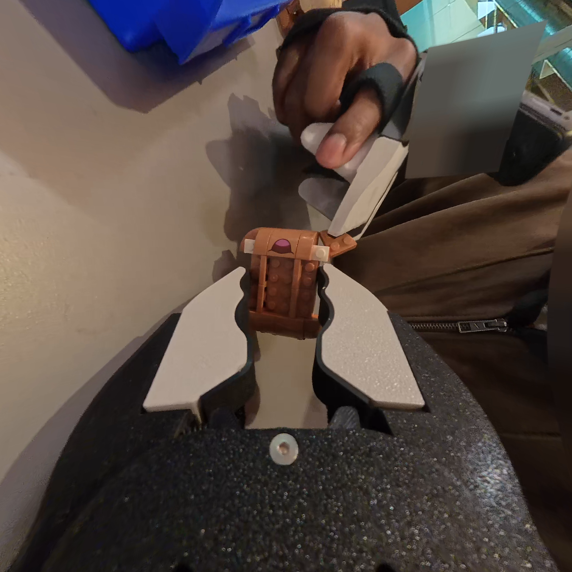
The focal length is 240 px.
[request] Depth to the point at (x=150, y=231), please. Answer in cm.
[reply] 12.0
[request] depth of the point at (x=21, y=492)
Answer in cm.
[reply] 7.2
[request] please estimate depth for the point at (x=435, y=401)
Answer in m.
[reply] 0.062
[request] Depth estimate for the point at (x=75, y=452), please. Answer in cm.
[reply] 5.3
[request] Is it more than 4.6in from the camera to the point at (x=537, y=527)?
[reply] yes
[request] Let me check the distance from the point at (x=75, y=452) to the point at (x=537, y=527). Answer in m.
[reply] 0.370
